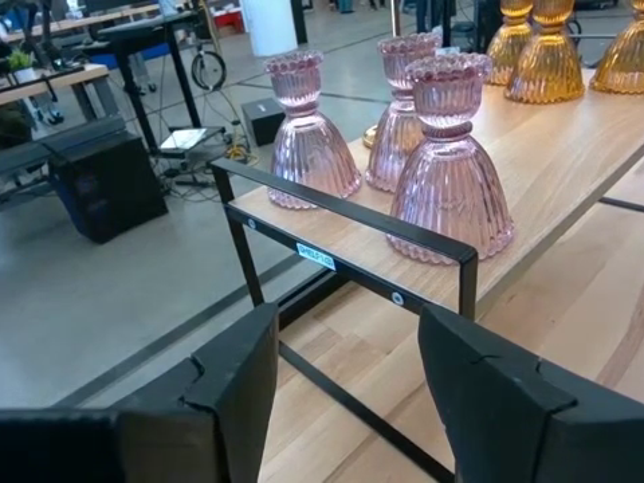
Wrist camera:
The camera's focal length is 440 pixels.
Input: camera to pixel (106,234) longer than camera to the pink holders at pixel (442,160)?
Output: Yes.
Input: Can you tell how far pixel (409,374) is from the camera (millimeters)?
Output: 310
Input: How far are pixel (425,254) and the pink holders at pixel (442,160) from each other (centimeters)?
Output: 5.1
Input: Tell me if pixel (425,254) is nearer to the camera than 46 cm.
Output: Yes.
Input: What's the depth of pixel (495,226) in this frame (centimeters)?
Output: 21.7
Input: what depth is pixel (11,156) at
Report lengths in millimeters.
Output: 2175
